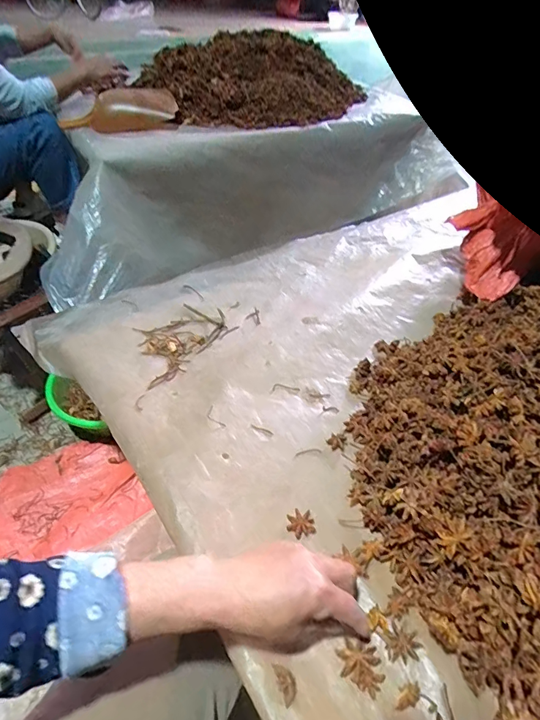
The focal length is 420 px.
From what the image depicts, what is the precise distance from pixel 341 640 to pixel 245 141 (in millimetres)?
1209

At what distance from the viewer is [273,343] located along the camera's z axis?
0.637 metres

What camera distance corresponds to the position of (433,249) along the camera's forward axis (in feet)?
2.874

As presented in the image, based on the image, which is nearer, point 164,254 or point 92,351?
point 92,351

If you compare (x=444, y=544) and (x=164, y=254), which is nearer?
(x=444, y=544)

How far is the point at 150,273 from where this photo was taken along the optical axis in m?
1.089

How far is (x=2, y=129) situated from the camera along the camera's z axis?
4.203ft

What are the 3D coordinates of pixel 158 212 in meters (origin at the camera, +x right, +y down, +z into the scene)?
(-0.292, -0.387, 1.115)

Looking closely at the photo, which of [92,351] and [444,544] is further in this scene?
[92,351]

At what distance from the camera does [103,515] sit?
924mm

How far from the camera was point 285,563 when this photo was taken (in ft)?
1.085

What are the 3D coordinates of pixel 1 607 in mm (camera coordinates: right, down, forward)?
(-172, 158, 272)

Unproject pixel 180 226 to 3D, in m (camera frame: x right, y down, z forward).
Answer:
(-0.247, -0.370, 1.179)

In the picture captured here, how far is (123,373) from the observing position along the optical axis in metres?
0.602

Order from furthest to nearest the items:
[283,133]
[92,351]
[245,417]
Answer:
[283,133]
[92,351]
[245,417]

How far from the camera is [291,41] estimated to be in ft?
4.568

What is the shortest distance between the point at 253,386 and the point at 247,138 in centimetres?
91.2

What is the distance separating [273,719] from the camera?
13.06 inches

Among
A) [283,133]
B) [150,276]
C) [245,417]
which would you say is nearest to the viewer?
[245,417]

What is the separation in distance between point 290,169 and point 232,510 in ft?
3.669

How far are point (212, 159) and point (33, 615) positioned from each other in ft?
3.850

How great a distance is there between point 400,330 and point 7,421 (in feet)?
3.340

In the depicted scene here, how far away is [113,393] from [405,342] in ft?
1.410
